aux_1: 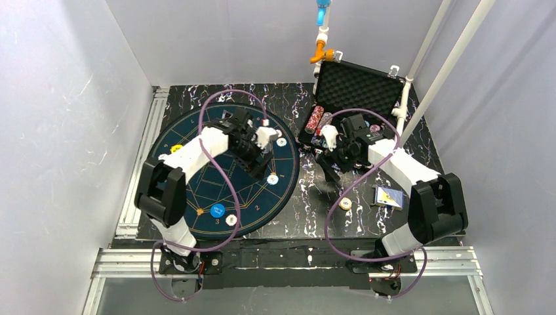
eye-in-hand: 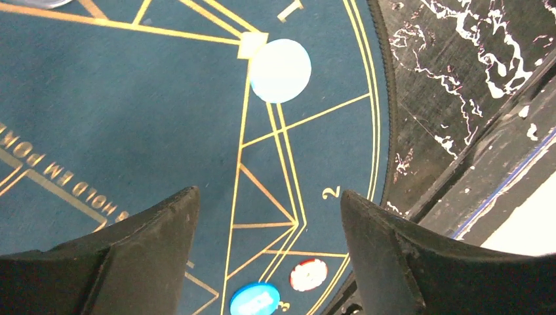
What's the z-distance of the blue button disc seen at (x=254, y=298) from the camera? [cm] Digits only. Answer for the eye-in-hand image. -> 27.8
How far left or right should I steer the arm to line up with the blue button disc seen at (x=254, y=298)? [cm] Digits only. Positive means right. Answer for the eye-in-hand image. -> -1.5
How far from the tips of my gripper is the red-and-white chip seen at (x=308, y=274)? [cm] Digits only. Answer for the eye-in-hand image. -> 17.6
